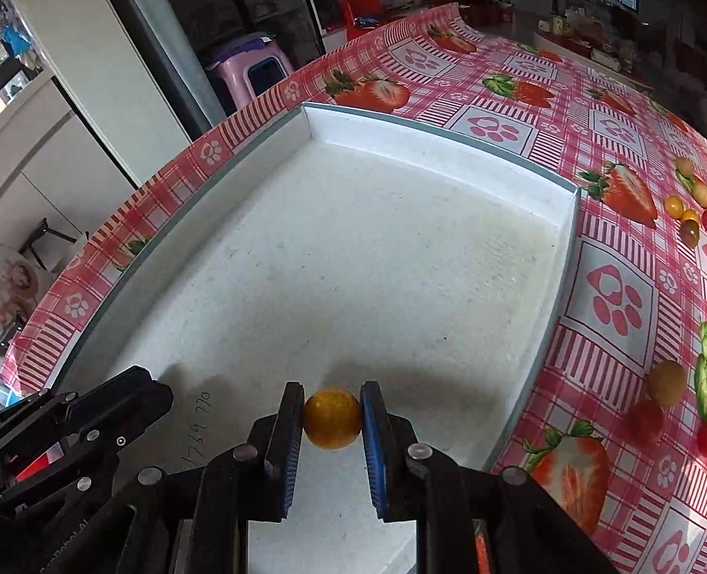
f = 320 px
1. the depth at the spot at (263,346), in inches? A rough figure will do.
About 6in
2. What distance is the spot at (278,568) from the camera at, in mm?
About 96mm
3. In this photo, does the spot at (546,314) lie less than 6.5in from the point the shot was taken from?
Yep
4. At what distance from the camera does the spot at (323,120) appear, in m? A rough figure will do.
About 0.23m
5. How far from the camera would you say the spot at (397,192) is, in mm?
About 199mm
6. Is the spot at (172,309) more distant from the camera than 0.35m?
Nope
